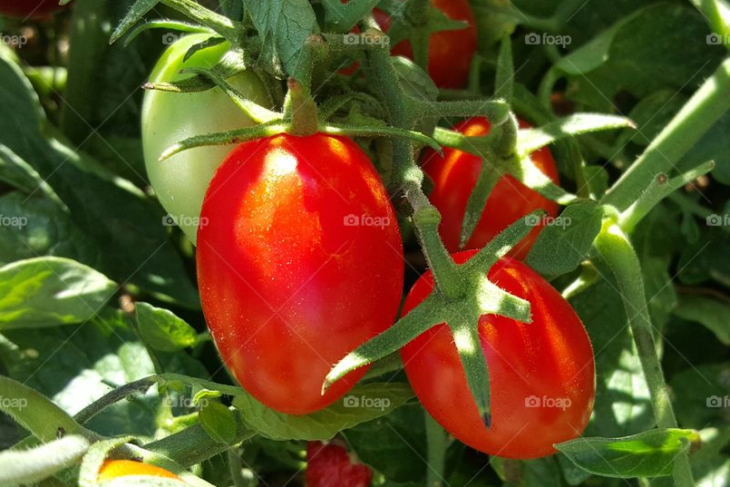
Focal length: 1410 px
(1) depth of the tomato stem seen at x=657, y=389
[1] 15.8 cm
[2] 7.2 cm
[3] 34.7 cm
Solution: 3
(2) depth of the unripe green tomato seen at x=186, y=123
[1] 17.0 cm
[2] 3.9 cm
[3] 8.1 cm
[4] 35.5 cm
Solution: 4
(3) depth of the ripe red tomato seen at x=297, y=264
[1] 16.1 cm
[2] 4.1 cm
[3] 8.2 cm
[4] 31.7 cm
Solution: 4
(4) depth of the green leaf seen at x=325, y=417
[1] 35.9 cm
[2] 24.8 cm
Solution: 1
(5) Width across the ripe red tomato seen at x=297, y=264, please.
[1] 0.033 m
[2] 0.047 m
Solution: 2
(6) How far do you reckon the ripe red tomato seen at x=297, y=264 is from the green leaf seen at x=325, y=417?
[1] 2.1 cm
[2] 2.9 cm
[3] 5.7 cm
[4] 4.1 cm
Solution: 3
